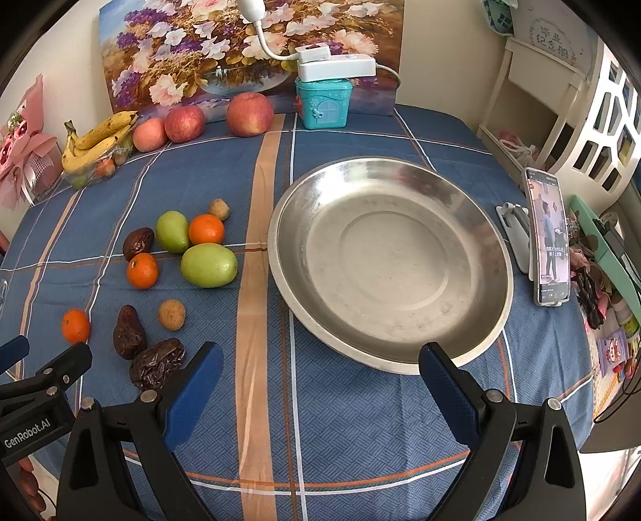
The distance from the camera to point x=176, y=358 is one hundred sixty millimetres.
The distance between the lens and point x=242, y=354 is one hundred eighty millimetres.
Comparing how far point x=425, y=367 and point x=335, y=309 are from the camera, the nearer is point x=425, y=367.
Point x=332, y=416 lies at roughly one hundred fifty-seven millimetres from the camera.
The range from the camera to point x=149, y=214 is two hundred fifty-three millimetres.
From where the picture was taken, point x=344, y=294 is about two hundred six millimetres away.
